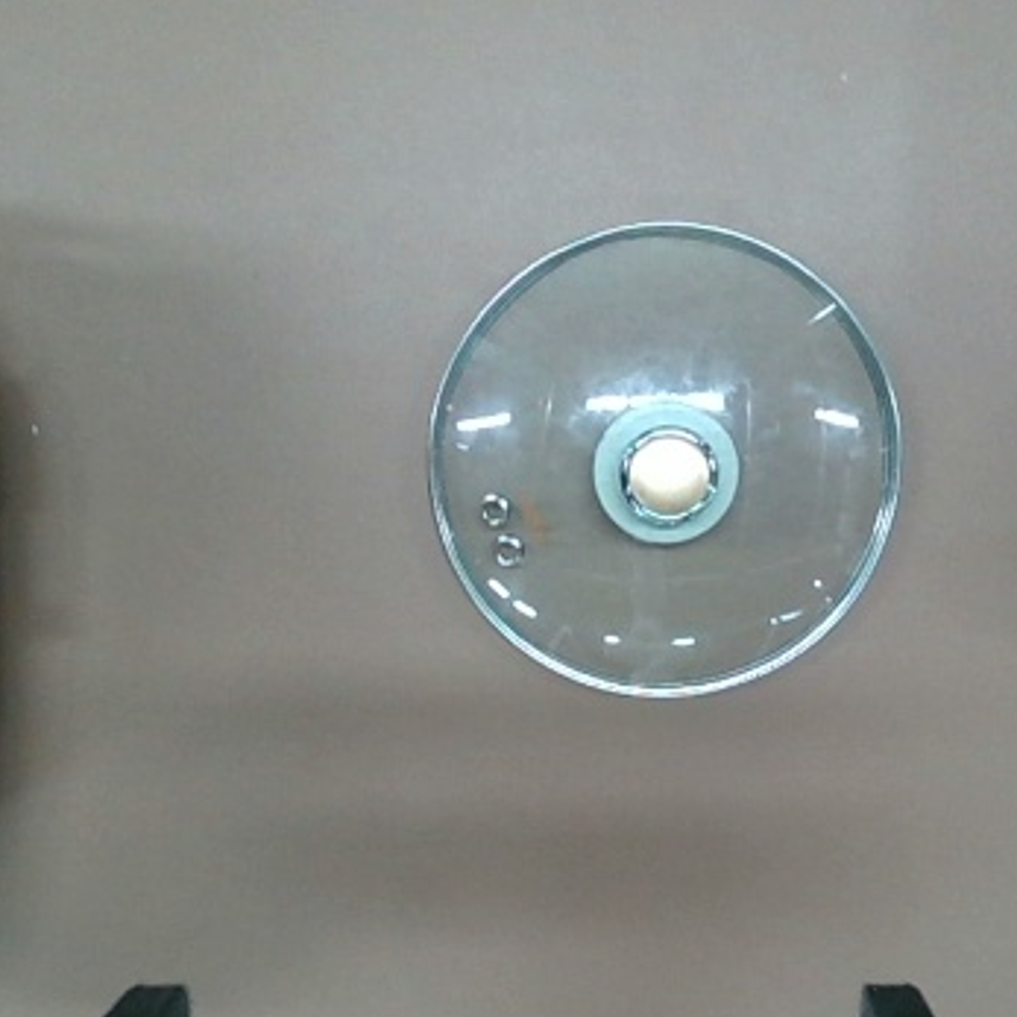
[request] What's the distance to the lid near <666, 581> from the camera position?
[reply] From the viewpoint of this photo, the lid near <666, 581> is 59.0 cm away.
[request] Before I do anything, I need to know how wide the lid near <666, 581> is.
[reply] The real-world width of the lid near <666, 581> is close to 24.0 cm.
